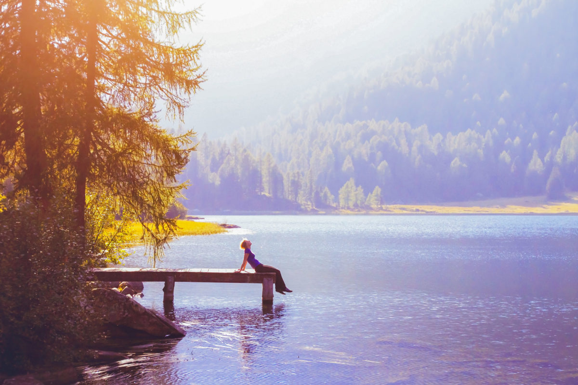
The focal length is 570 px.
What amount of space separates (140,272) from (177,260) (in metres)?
21.8

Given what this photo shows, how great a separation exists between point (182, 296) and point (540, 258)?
38.7m

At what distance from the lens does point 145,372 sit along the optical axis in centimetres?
1652

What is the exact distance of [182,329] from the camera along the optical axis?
21.2 metres

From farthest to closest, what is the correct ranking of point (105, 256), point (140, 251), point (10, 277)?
1. point (140, 251)
2. point (105, 256)
3. point (10, 277)

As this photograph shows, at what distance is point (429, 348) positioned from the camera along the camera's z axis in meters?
20.3

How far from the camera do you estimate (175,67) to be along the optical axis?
72.3ft

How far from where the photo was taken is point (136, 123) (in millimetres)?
21297

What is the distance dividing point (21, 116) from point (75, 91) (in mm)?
2059

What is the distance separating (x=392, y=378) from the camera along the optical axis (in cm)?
1661

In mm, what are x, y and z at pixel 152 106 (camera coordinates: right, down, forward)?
(-5308, -3352, 22125)

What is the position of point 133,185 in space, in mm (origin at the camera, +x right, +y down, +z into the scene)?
(-5972, -277, 21812)

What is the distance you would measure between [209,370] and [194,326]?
238 inches

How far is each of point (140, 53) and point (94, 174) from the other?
16.0 feet

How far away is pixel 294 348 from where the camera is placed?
1986 centimetres

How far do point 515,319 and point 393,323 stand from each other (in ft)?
19.8

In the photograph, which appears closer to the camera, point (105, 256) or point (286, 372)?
point (286, 372)

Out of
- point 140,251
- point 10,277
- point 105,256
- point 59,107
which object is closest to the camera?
point 10,277

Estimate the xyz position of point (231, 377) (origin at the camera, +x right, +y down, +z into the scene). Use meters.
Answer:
(-1.66, 5.36, 16.53)

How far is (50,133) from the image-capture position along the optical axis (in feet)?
64.2

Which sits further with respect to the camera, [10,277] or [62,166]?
[62,166]

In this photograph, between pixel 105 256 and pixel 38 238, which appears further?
pixel 105 256

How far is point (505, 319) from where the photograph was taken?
25.9 metres
